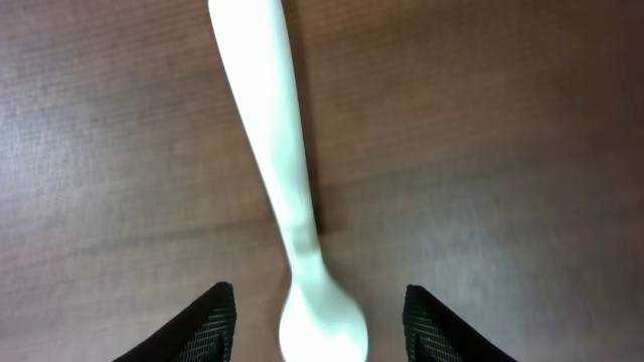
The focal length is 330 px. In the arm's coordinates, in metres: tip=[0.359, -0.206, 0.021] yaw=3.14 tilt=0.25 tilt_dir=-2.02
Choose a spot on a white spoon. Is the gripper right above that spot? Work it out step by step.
White spoon: at (323, 326)
Going straight down, the gripper lands at: (311, 261)
Offset right in the picture ≈ 0.005 m
Offset up in the picture ≈ -0.025 m
Picture right, in the arm's axes = (cos(yaw), sin(yaw)) = (cos(3.14), sin(3.14)) = (-1.000, 0.002)
Picture up, in the arm's axes = (-sin(yaw), cos(yaw)) = (-0.002, -1.000)
Move = offset right * picture right + offset up * picture up = 0.005 * (-1.000, 0.002) + (-0.025) * (-0.002, -1.000) = (-0.005, 0.025) m
New position = tip + move = (0.359, -0.206) + (-0.005, 0.025) = (0.354, -0.181) m
Distance to move = sqrt((-0.005)^2 + 0.025^2) = 0.025 m
Lined up (within 0.02 m)? 0.025 >= 0.02, so no
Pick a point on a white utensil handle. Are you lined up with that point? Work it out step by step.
White utensil handle: at (249, 25)
Going straight down, the gripper lands at: (311, 261)
Offset right in the picture ≈ -0.019 m
Offset up in the picture ≈ 0.080 m
Picture right, in the arm's axes = (cos(yaw), sin(yaw)) = (cos(3.14), sin(3.14)) = (-1.000, 0.002)
Picture up, in the arm's axes = (-sin(yaw), cos(yaw)) = (-0.002, -1.000)
Move = offset right * picture right + offset up * picture up = -0.019 * (-1.000, 0.002) + 0.080 * (-0.002, -1.000) = (0.019, -0.080) m
New position = tip + move = (0.359, -0.206) + (0.019, -0.080) = (0.378, -0.286) m
Distance to move = sqrt(0.019^2 + (-0.080)^2) = 0.082 m
Lined up (within 0.02 m)? 0.082 >= 0.02, so no
